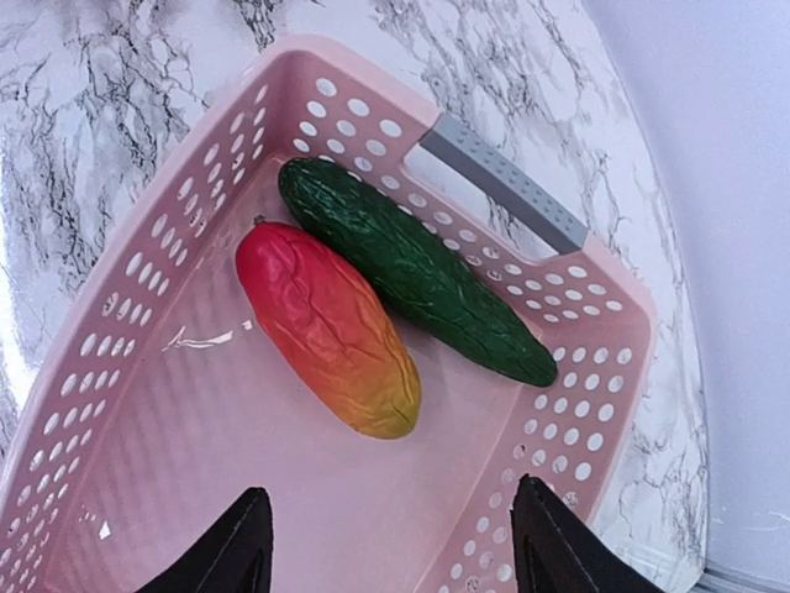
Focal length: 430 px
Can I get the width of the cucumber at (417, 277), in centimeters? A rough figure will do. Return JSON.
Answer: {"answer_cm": 4}
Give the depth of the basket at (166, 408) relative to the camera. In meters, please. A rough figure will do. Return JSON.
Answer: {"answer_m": 0.18}
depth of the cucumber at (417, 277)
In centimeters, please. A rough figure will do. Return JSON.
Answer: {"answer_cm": 18}
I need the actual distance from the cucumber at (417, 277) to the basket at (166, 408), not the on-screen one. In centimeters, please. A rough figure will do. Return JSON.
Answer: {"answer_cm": 13}
